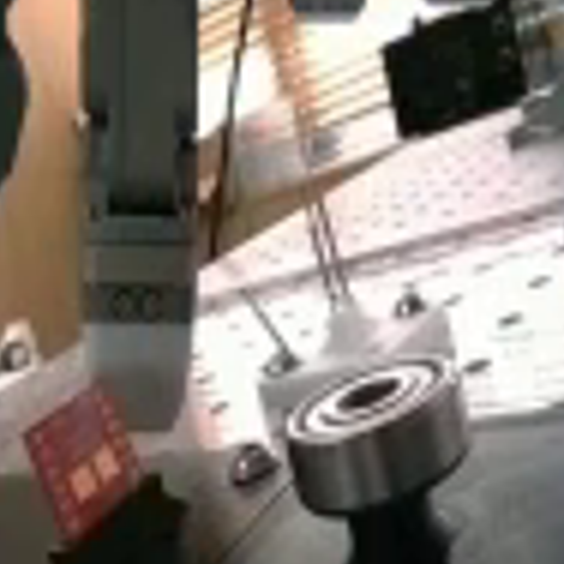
Q: Checking: how far is the red pcb board at pixel <81, 465> from my camera right now? Roughly is fine. Tell me briefly.
A: Depth: 14 cm.
Q: How long would a straight line from the red pcb board at pixel <81, 465> to the shiny metal bearing at pixel <381, 435> be? Roughly is fine. Tell me briefly.
A: My estimate is 6 cm.
Q: Give me the depth of the shiny metal bearing at pixel <381, 435>. Roughly is fine. Tell me briefly.
A: 10 cm from the camera.
Q: How much depth separates pixel <495, 447> from pixel <21, 405>? Roughly is fine. Tell me briefly.
A: Pixel <21, 405> is farther by 21 cm.
Q: What is the depth value of the small black holder at pixel <117, 543>? Roughly is fine. Tell me briefly.
A: 14 cm.
